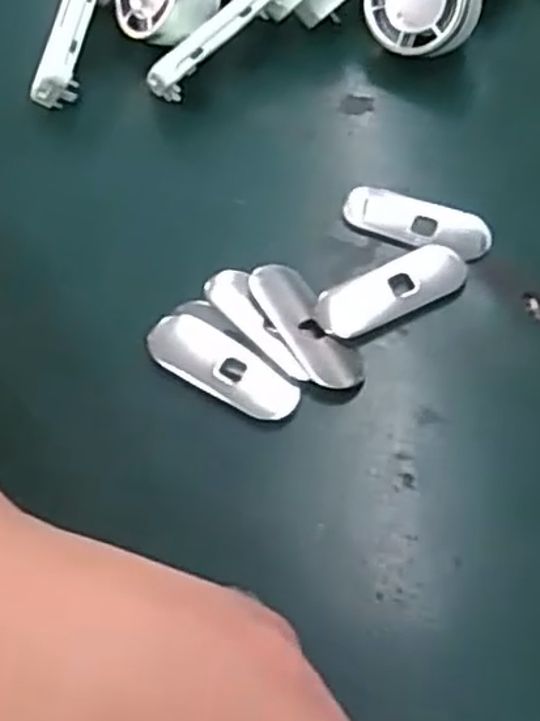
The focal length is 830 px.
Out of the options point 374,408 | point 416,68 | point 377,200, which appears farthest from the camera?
point 416,68

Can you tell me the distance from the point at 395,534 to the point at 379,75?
179 mm

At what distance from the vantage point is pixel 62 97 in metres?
0.311

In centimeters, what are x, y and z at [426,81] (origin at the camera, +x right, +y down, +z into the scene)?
(6.2, -10.9, 31.3)

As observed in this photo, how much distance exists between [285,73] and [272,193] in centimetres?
6.7

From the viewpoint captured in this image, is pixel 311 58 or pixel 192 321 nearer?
pixel 192 321

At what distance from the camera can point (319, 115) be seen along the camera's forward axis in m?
0.307

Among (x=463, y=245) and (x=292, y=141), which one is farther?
(x=292, y=141)

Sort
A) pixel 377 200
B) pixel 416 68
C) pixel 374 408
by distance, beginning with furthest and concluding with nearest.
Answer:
pixel 416 68 > pixel 377 200 > pixel 374 408

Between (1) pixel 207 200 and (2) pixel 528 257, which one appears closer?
(2) pixel 528 257

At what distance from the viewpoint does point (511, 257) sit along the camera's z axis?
26.9 cm

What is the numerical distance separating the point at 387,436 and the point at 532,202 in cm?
10.0

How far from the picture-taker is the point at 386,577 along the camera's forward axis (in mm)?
228

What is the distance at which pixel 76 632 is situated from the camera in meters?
0.131

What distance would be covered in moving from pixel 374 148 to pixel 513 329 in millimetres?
86

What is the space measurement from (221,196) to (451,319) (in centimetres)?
9.6

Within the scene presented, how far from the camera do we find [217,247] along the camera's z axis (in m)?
0.287

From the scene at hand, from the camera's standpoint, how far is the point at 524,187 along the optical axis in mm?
281

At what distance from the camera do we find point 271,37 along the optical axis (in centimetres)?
33.0

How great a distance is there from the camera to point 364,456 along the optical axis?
243mm

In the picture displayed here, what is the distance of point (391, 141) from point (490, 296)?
74mm

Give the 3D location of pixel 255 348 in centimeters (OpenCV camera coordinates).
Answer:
(-0.4, -0.4, 25.8)

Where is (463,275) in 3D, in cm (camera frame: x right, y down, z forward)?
(6.2, -2.8, 26.5)
